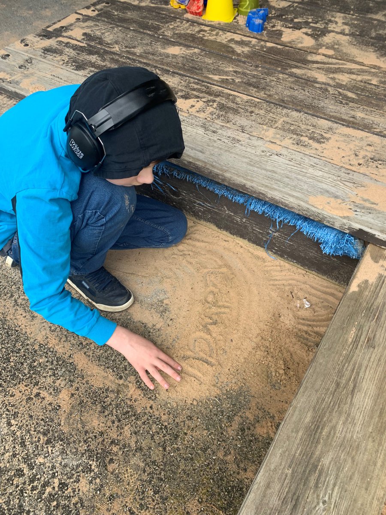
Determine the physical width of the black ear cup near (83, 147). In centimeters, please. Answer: The black ear cup near (83, 147) has a width of 6.4 centimeters.
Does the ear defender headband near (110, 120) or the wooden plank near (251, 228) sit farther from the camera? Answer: Of the ear defender headband near (110, 120) and the wooden plank near (251, 228), the one farther from the camera is the wooden plank.
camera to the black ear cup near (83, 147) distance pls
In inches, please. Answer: From where the picture was taken, the black ear cup near (83, 147) is about 41.7 inches away.
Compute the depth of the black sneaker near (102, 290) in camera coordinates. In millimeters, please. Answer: Relative to the camera, the black sneaker near (102, 290) sits at a depth of 1639 millimeters.
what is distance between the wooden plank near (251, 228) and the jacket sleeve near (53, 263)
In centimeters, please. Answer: As the crow flies, the wooden plank near (251, 228) to the jacket sleeve near (53, 263) is 70.7 centimeters.
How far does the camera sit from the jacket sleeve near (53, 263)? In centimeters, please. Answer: From the lens, the jacket sleeve near (53, 263) is about 123.9 centimeters away.
